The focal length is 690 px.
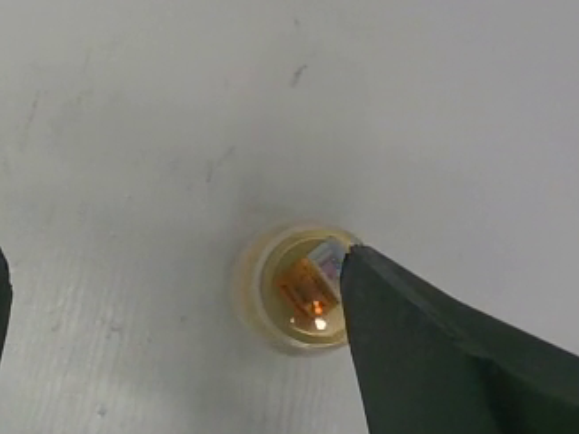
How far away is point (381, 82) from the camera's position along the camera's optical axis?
328 millimetres

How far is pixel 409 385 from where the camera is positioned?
0.113 m

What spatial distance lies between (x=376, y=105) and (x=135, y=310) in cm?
14.5

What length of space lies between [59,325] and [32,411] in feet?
0.128

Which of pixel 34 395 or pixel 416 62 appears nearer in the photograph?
pixel 34 395

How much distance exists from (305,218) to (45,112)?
130mm

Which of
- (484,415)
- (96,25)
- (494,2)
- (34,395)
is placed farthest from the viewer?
(494,2)

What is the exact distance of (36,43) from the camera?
30.8cm

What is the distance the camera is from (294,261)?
0.723ft

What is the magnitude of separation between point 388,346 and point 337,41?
0.229 metres

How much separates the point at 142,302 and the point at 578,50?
234mm

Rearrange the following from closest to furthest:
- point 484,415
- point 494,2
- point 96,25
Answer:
1. point 484,415
2. point 96,25
3. point 494,2

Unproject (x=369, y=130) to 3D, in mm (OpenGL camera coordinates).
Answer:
(36, 40, -324)

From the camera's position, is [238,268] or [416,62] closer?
[238,268]

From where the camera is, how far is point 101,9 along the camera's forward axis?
1.031ft

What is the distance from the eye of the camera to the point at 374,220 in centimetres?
32.0

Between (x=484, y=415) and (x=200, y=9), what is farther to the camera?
(x=200, y=9)

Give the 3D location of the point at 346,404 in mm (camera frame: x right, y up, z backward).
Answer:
(23, -81, -310)

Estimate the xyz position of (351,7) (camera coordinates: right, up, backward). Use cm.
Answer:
(2.9, 9.9, -33.0)

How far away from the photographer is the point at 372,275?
13.2 cm

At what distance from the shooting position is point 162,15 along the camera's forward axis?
12.51 inches

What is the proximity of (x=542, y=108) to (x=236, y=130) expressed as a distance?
14.2 cm

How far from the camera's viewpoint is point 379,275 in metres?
0.129
